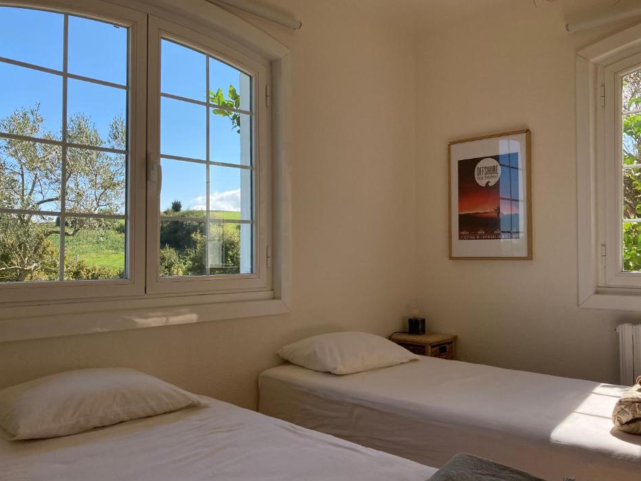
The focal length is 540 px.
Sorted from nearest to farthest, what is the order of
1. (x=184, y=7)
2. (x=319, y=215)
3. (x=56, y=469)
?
(x=56, y=469) < (x=184, y=7) < (x=319, y=215)

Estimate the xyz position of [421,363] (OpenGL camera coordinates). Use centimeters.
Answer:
(59, -72, -316)

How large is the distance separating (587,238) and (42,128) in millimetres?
3030

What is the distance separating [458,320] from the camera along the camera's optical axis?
3.94 metres

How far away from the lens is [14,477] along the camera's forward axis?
1514mm

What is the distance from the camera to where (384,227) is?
12.9 feet

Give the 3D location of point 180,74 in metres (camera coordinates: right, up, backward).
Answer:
(-0.73, 0.86, -2.82)

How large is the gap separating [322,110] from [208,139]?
88 cm

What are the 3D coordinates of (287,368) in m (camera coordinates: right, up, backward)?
(-0.18, -0.71, -3.02)

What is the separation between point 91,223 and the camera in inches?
97.2

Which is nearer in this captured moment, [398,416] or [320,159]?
[398,416]

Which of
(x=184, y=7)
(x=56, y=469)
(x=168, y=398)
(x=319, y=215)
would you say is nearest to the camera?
(x=56, y=469)

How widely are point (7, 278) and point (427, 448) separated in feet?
6.09

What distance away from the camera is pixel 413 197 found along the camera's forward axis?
420 centimetres

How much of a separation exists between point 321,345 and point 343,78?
1.81 meters

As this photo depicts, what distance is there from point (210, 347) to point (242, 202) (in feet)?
2.76

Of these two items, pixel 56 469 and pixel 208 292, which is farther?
pixel 208 292

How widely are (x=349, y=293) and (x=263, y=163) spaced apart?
1.07 m

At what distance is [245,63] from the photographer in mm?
3099

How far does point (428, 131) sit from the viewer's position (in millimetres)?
4139

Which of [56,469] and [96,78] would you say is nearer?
[56,469]

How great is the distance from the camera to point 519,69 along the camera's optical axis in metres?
3.66

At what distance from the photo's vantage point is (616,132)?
3256mm
